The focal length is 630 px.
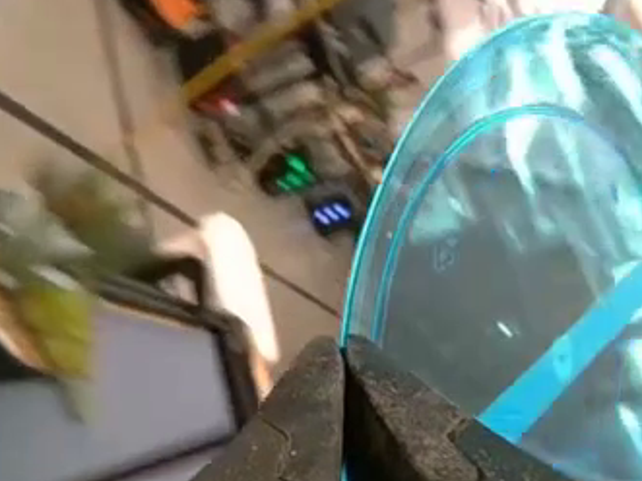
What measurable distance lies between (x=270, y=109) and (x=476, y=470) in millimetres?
4435

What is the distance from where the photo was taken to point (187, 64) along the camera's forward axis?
4.01 m

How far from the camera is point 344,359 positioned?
0.09 meters

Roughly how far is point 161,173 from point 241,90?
1.06 m

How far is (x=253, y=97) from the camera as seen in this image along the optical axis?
4288 millimetres

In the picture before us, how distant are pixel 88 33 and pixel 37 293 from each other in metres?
3.04

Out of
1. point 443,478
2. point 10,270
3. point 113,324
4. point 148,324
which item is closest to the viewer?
point 443,478

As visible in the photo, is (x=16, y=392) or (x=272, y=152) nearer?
(x=16, y=392)

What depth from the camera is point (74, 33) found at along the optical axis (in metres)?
2.86

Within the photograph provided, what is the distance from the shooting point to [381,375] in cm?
8.6

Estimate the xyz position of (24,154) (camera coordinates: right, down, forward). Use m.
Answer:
(-1.060, -0.308, 2.177)

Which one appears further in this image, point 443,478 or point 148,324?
point 148,324

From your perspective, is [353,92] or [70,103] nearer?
[70,103]

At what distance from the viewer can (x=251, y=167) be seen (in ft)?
15.01

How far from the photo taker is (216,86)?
4.00m

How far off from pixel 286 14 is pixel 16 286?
410.1cm

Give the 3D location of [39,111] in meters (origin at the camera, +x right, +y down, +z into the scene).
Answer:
(-1.066, -0.488, 2.317)

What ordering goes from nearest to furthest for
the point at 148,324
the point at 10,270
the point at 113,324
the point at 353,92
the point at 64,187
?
1. the point at 10,270
2. the point at 64,187
3. the point at 113,324
4. the point at 148,324
5. the point at 353,92

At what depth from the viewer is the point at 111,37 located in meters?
3.27

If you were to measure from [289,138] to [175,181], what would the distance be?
135.3cm

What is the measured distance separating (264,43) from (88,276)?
395.5 cm

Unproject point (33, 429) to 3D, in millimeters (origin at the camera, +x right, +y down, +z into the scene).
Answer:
(-191, 125, 400)

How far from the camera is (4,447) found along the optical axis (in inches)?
14.45
